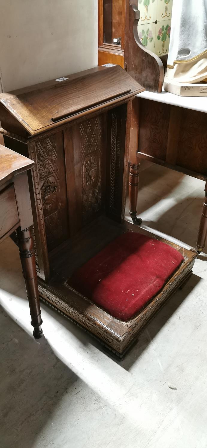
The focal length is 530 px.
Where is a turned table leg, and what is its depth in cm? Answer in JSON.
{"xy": [30, 277], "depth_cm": 208.8}
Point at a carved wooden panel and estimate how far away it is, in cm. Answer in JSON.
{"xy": [52, 188], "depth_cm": 233.7}
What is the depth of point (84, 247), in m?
2.558
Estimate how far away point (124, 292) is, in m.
2.263
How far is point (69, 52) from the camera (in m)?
2.230
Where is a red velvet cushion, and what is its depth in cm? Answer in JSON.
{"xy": [126, 274], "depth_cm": 235.2}
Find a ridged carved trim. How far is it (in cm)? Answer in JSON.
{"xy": [38, 209], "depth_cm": 213.0}
